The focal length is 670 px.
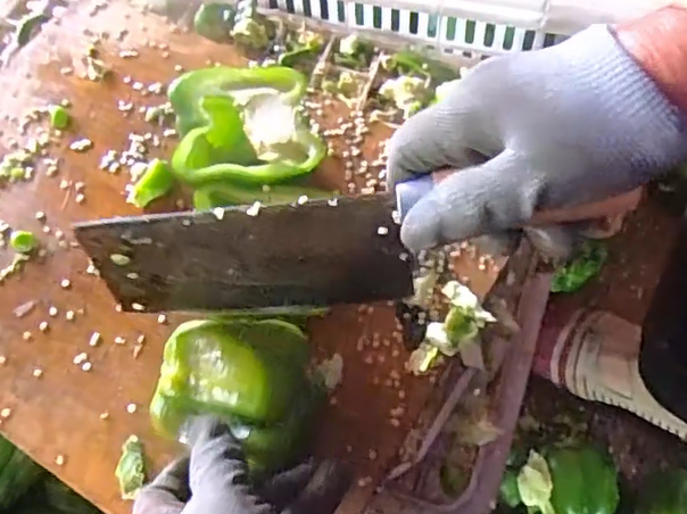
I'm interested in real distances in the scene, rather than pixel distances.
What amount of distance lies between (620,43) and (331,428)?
245 millimetres

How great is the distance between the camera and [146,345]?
404 millimetres

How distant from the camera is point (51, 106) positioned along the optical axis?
0.479 metres

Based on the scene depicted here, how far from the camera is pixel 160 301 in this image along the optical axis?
1.103 feet

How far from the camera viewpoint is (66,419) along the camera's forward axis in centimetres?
38.7

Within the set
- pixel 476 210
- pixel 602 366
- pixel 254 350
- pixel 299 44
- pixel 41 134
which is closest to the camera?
pixel 476 210

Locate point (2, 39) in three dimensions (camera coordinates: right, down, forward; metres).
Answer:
(-0.280, -0.179, 0.547)

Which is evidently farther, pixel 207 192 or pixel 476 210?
pixel 207 192

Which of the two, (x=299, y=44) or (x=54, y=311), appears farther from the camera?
(x=299, y=44)

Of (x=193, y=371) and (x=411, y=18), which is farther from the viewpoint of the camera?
(x=411, y=18)

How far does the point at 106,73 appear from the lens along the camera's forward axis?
1.624 ft

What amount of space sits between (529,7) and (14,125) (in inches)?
15.44

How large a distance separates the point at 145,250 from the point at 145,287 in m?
0.027

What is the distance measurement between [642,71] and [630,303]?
543mm

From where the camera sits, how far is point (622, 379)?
2.046ft

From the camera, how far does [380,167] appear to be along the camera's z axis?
17.78 inches

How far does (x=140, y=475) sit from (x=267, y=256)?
15.3cm

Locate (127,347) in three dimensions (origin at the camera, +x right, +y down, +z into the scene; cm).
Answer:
(-13.1, 5.5, 40.4)

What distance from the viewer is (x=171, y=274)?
0.321 meters

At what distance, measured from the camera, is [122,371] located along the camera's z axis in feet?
1.308

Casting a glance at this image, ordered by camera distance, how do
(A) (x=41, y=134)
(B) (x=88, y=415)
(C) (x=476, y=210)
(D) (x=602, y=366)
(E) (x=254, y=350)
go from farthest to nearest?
(D) (x=602, y=366)
(A) (x=41, y=134)
(B) (x=88, y=415)
(E) (x=254, y=350)
(C) (x=476, y=210)

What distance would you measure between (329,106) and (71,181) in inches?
7.32

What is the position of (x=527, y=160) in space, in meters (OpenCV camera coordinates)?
(0.067, -0.035, 0.241)
